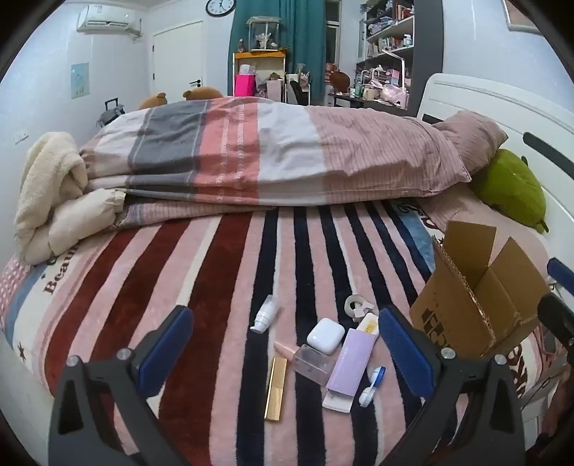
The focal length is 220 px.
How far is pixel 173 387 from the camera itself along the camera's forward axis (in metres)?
0.218

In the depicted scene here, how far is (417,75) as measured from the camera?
96.6cm

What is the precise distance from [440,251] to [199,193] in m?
0.502

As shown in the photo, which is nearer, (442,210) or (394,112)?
(442,210)

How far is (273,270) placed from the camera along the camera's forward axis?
0.405m

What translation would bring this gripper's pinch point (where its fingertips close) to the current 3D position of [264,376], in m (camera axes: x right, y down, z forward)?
(-0.026, 0.142, 0.119)

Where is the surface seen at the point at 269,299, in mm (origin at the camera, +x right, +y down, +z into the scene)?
(-23, 87, 329)

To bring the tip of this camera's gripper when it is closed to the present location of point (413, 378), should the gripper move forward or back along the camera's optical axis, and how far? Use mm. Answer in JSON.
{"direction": "back", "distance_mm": 63}

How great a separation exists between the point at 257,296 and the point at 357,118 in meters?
0.569

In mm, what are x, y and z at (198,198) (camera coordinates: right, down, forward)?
(-210, -106, 497)

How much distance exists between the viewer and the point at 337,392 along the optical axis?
21.7 cm

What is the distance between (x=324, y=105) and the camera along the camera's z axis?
94.88 inches

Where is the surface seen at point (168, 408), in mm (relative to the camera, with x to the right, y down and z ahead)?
(-151, 214, 193)

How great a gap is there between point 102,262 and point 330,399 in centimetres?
52.2

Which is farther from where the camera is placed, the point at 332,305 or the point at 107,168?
the point at 107,168

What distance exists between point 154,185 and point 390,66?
87.27 inches

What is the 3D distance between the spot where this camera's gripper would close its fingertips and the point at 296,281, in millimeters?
257

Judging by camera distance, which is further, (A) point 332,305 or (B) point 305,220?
(B) point 305,220

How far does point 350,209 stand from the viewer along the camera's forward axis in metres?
0.591

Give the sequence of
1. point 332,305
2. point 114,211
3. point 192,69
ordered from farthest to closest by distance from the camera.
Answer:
point 192,69
point 114,211
point 332,305

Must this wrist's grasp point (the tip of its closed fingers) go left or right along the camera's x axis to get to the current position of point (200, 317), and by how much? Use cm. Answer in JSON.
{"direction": "left", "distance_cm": 13.2}

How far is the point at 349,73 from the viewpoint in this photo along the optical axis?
7.121 feet

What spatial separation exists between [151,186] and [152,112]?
26.3 cm

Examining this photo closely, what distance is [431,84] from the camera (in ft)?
3.040

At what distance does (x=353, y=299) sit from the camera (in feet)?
1.137

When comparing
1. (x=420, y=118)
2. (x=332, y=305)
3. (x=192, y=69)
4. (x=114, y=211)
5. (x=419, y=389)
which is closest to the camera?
(x=419, y=389)

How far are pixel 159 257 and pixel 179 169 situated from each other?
0.224 metres
